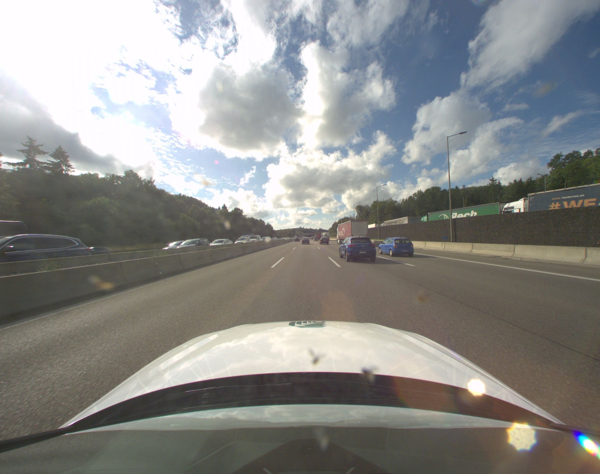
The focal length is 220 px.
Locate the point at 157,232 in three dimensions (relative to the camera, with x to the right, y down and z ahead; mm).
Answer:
(-45039, -1110, 69041)

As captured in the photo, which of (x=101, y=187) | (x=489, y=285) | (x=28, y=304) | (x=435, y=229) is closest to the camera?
(x=28, y=304)

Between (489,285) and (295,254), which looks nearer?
(489,285)

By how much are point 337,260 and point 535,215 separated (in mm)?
15895

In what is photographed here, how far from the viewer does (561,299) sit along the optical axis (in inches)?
200

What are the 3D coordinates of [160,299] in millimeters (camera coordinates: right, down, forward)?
(-3681, 1599, 5736)

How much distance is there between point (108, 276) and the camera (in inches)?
279

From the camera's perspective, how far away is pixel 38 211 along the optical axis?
3939 centimetres

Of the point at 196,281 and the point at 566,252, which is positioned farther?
the point at 566,252

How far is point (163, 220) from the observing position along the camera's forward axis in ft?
238

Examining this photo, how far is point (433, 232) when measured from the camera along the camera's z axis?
29.7 metres

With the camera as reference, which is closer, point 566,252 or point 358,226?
point 566,252

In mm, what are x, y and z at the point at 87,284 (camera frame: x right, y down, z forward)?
(-6131, 1375, 6358)

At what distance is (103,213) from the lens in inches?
1895

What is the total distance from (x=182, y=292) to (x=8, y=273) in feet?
13.2

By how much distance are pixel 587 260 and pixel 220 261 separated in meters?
19.2

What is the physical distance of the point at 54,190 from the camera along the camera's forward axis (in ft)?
161

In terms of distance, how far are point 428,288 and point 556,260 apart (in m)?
10.7

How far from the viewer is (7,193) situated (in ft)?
116

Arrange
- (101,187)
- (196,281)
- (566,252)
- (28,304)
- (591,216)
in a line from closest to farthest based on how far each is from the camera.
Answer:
(28,304) → (196,281) → (566,252) → (591,216) → (101,187)

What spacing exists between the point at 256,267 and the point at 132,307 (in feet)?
22.1

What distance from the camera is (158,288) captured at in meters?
7.04

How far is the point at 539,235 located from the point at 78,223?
223 feet
